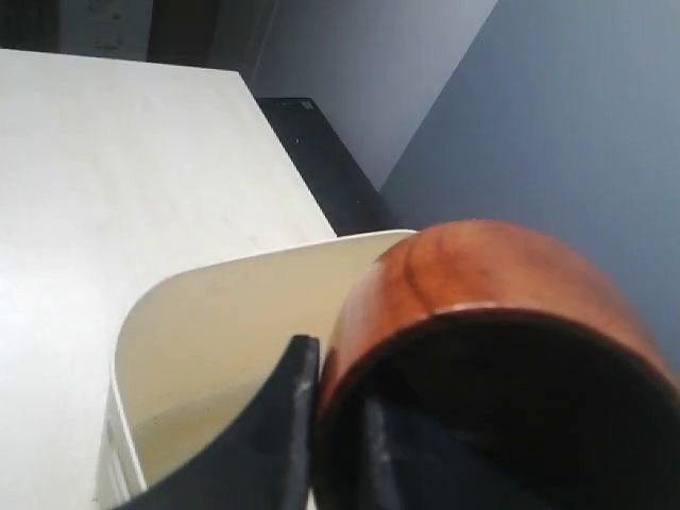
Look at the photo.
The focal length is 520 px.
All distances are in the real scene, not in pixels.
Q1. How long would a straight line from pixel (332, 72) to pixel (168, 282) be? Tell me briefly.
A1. Somewhere around 1.003 m.

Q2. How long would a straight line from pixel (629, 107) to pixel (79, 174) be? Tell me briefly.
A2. Somewhere around 0.595 m.

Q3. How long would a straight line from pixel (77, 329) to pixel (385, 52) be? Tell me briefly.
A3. Somewhere around 0.827 m.

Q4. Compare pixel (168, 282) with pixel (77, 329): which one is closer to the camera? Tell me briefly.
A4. It looks like pixel (168, 282) is nearer.

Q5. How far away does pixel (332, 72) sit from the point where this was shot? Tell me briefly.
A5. 1.188 m.

